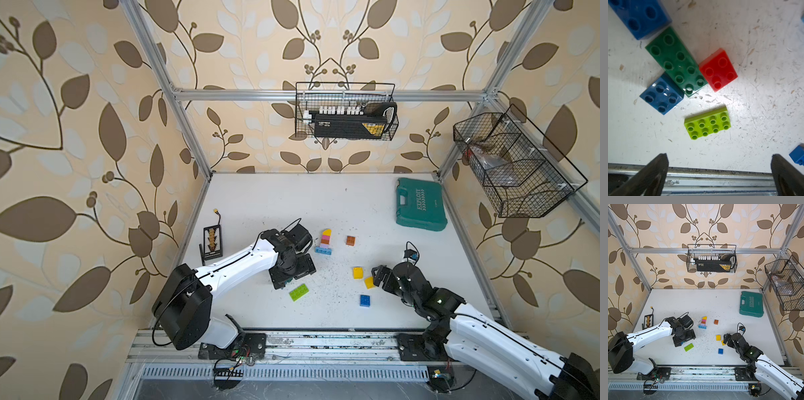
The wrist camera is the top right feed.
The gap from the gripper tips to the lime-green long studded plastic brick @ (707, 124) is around 2.6 in.
